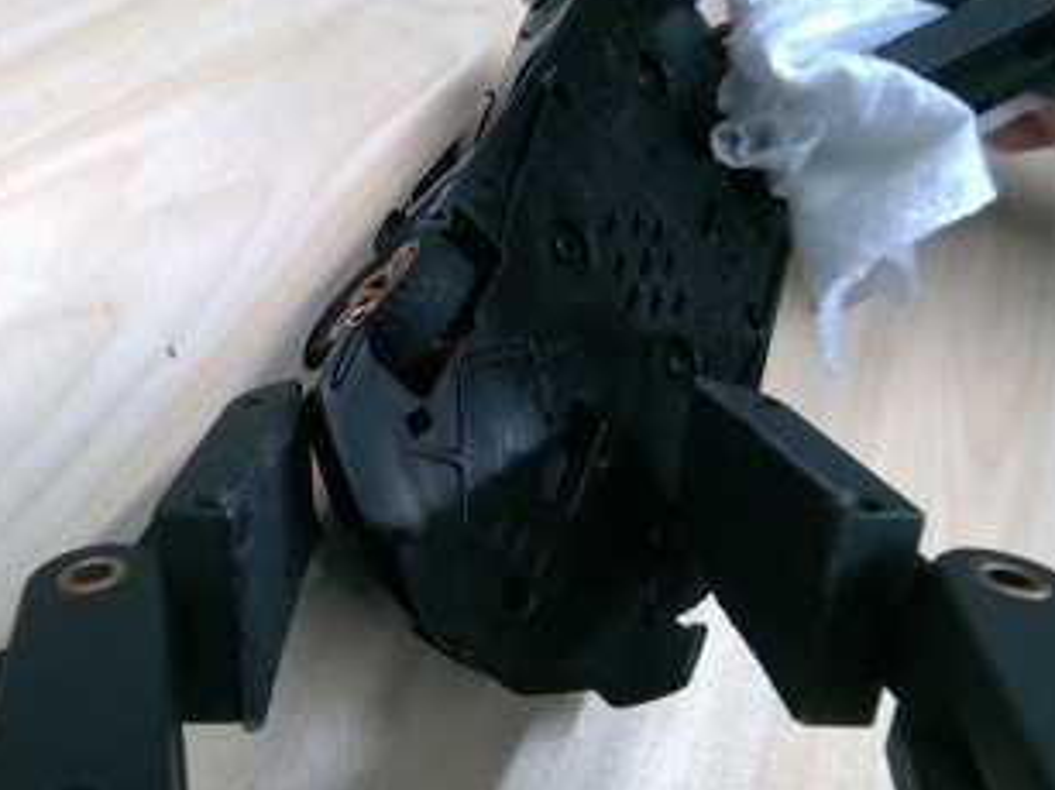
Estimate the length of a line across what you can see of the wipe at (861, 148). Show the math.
Physical span ≈ 3.2 cm
Endpoints: (766, 177), (973, 115)
Apparent span = √((973 - 766)² + (177 - 115)²) = 216 px
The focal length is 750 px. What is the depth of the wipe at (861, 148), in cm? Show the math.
Depth = focal length × physical span / apparent span = 750 × 3.2 / 216 = 11.1 cm
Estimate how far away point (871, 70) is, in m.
0.115
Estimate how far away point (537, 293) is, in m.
0.094
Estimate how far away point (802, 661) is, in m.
0.071
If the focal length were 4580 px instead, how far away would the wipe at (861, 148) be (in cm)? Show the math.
Depth = focal length × physical span / apparent span = 4580 × 3.2 / 216 = 67.9 cm
